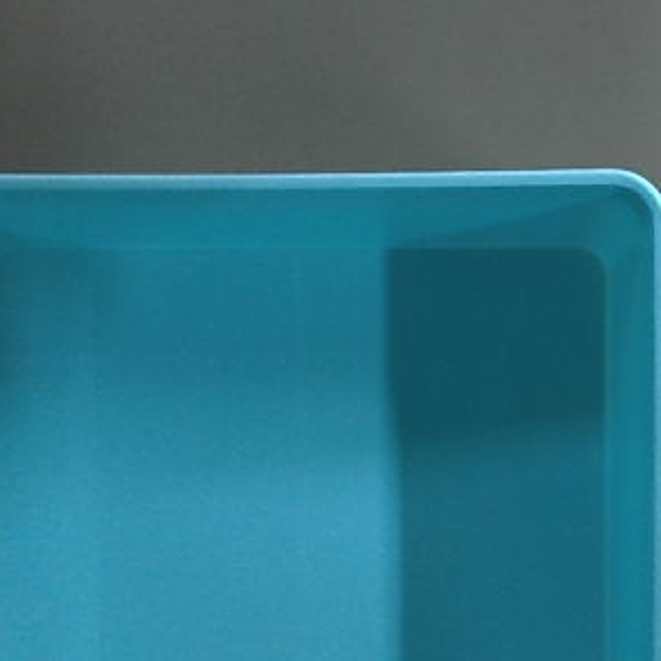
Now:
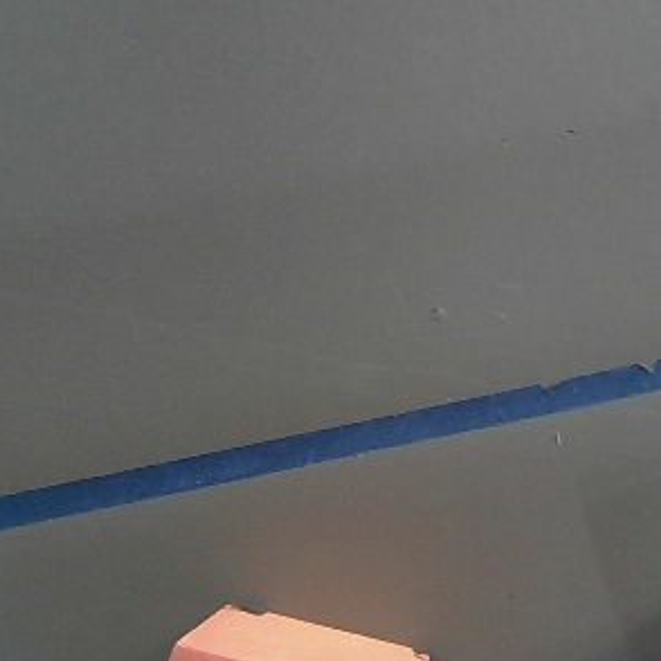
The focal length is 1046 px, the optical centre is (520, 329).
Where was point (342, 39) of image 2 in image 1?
out of view
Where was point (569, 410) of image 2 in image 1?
out of view
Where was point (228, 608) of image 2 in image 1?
out of view
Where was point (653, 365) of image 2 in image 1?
out of view
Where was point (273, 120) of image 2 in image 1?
out of view
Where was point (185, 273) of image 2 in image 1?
out of view
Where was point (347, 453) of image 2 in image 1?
out of view
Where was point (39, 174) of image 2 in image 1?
out of view
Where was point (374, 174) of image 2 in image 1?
out of view
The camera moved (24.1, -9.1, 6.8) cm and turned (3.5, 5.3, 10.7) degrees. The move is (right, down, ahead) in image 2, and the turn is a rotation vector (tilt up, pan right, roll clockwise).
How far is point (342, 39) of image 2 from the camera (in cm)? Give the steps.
Match in image 1: out of view, so can't triangulate
Depth by eye ≈ 32.8 cm
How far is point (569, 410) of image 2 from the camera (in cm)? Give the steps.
Match in image 1: out of view, so can't triangulate
Depth by eye ≈ 32.4 cm
